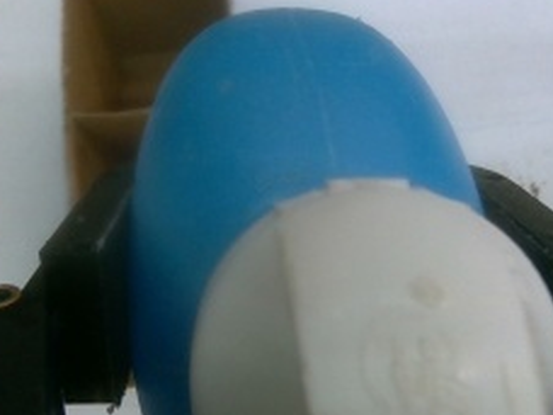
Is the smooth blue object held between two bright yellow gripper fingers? No, the gripper parts on either side of it are black.
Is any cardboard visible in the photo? Yes, there is.
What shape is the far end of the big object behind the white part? It is rounded, like the end of an oval.
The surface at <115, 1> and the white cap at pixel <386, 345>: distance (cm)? 36.5
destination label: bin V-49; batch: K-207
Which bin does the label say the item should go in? Bin V-49
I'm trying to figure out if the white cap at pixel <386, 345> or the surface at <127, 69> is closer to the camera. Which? white cap at pixel <386, 345>
